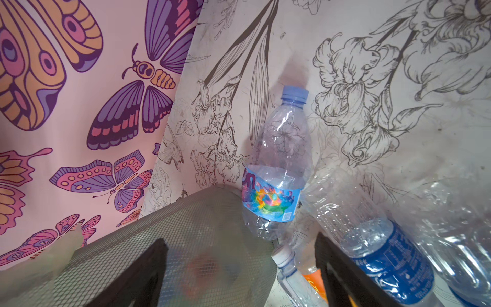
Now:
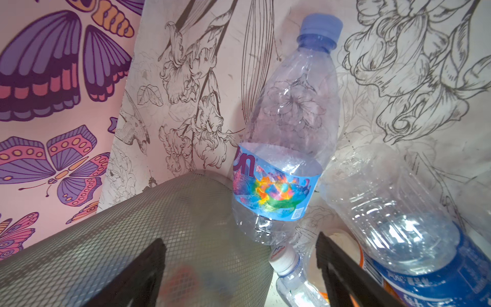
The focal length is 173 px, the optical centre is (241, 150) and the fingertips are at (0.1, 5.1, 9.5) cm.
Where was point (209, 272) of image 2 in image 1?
[225, 256]
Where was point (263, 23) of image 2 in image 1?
[261, 83]
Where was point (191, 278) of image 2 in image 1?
[213, 259]
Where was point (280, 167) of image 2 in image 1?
[271, 183]
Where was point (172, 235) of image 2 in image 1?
[199, 231]
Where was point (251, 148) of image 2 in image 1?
[254, 169]
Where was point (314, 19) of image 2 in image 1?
[289, 89]
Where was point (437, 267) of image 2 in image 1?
[371, 251]
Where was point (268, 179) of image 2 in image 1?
[263, 191]
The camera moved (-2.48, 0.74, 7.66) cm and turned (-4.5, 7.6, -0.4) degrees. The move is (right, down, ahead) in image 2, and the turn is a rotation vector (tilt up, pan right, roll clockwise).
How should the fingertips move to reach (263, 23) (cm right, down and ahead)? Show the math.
Match in image 1: (261, 83)
Lens distortion: small
Corrected for the turn = (261, 83) rotated by (4.5, -7.6, 0.4) degrees = (239, 67)
Parallax in y = 67 − 23 = 44 px
Pixels from centre = 67 − 150 = -83 px
Depth = (focal length × move down − pixels from centre × move ahead) / parallax = (173 × 0.74 − (-83) × 7.66) / 44 = (128.02 − (-635.78)) / 44 = 763.8 / 44 = 17.4 cm
Right of the camera ≈ 2.2 cm
Down from the camera ≈ -11.9 cm
Offset = (right, down, depth) − fingertips = (2.2, -11.9, 17.4) − (0.1, 5.1, 9.5) = (2.1, -17.0, 7.9) cm
Between the fingers? no
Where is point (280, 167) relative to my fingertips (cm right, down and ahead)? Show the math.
Match in image 1: (271, 183)
Lens distortion: small
Corrected for the turn = (271, 183) rotated by (4.5, -7.6, 0.4) degrees = (247, 169)
Parallax in x = 247 − 280 = -33 px
Pixels from centre = 247 − 241 = 6 px
Depth = (focal length × move right − pixels from centre × move ahead) / parallax = (173 × (-2.48) − 6 × 7.66) / (-33) = (-429.04 − 45.96) / (-33) = -475 / (-33) = 14.4 cm
Right of the camera = (x − centre x) × depth / focal length = (280 − 241) × 14.4 / 173 = 3.2 cm
Down from the camera = (y − centre y) × depth / focal length = (167 − 150) × 14.4 / 173 = 1.4 cm
Offset = (right, down, depth) − fingertips = (3.2, 1.4, 14.4) − (0.1, 5.1, 9.5) = (3.1, -3.7, 4.9) cm
Between the fingers? no
